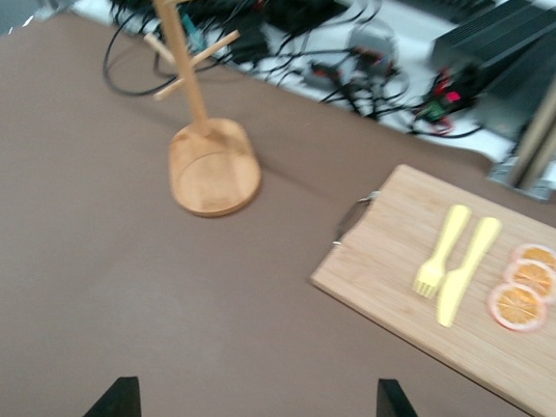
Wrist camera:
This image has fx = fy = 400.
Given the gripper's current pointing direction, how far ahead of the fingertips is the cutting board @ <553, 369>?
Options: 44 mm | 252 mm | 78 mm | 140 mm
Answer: 252 mm
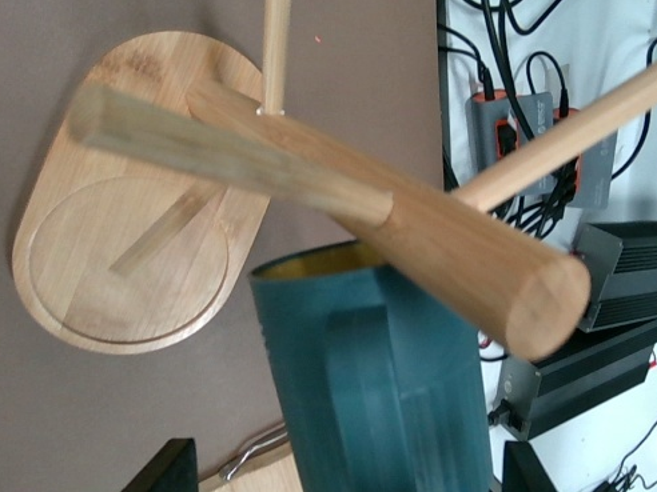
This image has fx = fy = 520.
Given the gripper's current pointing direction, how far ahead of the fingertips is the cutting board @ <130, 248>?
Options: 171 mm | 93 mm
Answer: 171 mm
